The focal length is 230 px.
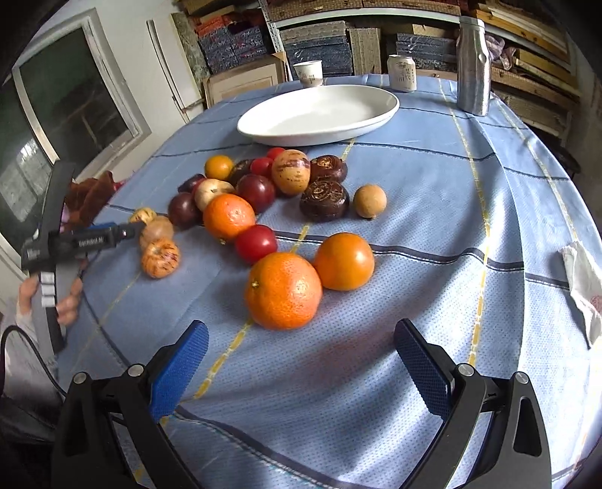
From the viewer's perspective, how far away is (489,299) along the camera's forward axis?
0.118 metres

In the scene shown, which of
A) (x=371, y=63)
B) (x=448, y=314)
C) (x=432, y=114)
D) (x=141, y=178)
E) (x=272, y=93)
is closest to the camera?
(x=448, y=314)

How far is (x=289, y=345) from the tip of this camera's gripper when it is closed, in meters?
0.020

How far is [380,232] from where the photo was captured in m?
0.177

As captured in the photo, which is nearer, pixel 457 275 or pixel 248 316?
pixel 457 275

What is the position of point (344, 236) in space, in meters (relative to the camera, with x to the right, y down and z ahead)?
(0.025, -0.012, 0.139)

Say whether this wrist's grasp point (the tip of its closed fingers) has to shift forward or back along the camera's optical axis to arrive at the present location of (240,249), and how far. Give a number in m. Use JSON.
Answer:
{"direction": "forward", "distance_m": 0.044}

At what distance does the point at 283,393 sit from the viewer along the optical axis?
0.112 meters

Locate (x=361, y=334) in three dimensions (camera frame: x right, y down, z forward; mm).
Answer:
(35, 46, 128)

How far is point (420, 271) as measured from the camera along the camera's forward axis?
14.8 cm

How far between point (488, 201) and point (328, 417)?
21.8 cm

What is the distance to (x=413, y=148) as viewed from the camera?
0.791 ft

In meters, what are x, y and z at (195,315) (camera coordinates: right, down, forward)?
(-0.082, 0.045, 0.161)

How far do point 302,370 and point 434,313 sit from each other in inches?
3.27

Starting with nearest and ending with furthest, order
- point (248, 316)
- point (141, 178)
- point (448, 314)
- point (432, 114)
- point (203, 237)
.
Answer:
point (448, 314) < point (248, 316) < point (203, 237) < point (432, 114) < point (141, 178)

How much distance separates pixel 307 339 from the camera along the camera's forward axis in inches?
5.27

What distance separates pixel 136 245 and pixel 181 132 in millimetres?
431

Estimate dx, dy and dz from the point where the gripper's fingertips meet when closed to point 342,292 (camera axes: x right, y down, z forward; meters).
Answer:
(0.025, -0.013, 0.019)

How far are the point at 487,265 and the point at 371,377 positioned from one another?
11.6cm

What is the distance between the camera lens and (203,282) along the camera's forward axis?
18.4 cm

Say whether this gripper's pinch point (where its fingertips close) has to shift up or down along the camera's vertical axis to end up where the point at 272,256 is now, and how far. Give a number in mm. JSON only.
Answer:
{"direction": "up", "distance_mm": 36}

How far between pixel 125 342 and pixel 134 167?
137.9 centimetres

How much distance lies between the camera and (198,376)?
0.412ft

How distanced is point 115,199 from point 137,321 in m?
0.388

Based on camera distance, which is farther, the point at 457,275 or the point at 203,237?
the point at 203,237

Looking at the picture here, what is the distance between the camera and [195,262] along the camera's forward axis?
7.91 inches
